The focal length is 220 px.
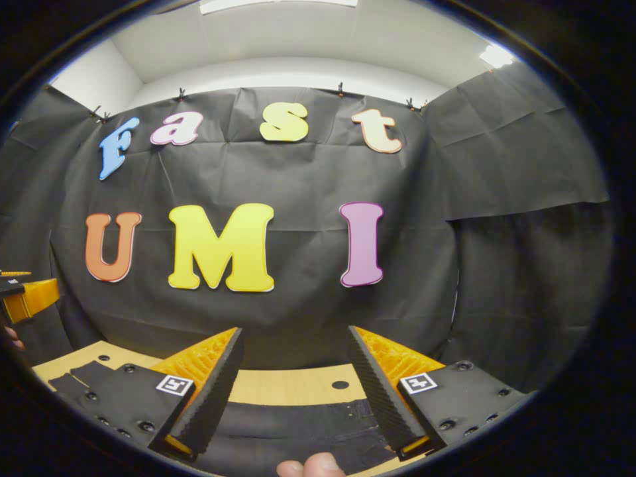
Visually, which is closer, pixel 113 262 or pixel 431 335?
pixel 113 262

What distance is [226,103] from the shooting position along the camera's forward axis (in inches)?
32.65

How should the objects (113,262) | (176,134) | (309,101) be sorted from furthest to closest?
(309,101)
(176,134)
(113,262)

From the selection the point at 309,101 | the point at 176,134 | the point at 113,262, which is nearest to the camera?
the point at 113,262

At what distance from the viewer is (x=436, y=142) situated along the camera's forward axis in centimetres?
103.3

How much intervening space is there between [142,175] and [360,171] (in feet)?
3.212

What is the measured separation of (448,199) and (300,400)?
112.9 cm

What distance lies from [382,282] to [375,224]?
0.829 feet

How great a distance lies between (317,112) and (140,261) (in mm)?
1150

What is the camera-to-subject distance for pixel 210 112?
799 mm

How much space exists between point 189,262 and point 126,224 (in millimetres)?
363

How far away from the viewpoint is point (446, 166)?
956mm

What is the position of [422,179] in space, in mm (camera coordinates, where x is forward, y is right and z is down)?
(961, 541, -342)

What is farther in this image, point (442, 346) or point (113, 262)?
point (442, 346)

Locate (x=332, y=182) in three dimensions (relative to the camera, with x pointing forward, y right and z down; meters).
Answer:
(0.850, 0.062, -0.261)

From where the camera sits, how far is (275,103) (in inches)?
34.83

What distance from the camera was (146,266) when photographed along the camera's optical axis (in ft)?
1.905

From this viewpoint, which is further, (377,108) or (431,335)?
(377,108)

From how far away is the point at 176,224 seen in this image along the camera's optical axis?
649 mm

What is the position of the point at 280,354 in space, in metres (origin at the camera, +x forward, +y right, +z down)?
(0.630, -0.119, 0.459)

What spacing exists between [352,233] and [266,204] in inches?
13.42

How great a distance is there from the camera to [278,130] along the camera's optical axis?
85.1cm

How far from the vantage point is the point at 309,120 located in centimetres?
92.2
